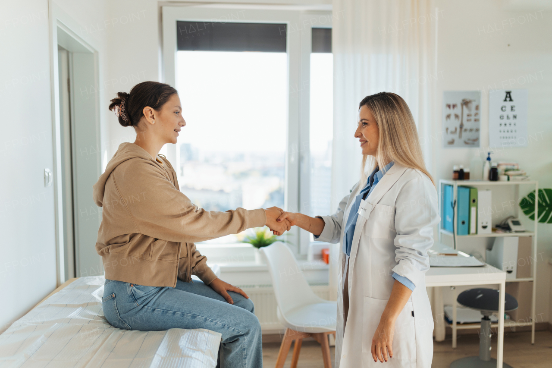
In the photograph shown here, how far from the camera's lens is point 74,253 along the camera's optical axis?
241 centimetres

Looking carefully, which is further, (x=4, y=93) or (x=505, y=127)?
(x=505, y=127)

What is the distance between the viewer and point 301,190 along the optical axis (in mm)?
2924

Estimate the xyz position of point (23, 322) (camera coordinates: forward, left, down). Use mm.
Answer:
(1331, 899, 491)

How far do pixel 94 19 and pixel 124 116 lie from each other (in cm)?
128

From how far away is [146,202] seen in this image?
4.14 feet

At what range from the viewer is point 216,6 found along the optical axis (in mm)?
2740

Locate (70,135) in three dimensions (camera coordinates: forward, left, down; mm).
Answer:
(2354, 1289, -304)

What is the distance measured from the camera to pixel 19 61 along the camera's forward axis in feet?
4.66

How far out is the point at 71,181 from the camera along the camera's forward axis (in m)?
2.38

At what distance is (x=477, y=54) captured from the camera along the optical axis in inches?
115

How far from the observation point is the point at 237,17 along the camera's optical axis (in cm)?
279

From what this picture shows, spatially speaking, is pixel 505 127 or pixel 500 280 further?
pixel 505 127

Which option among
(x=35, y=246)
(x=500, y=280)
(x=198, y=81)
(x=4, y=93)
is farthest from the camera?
(x=198, y=81)

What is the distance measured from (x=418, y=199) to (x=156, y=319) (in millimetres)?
1018

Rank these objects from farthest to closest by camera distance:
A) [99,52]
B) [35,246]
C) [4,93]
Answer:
[99,52] → [35,246] → [4,93]

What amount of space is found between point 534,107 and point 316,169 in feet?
5.91

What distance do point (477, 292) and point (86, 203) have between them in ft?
8.44

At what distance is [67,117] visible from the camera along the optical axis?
91.6 inches

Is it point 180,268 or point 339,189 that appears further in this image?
point 339,189

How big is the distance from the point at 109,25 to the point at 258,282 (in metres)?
2.12

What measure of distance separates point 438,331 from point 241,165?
6.42 feet

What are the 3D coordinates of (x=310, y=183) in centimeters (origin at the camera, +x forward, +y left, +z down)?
(291, -27, -1)
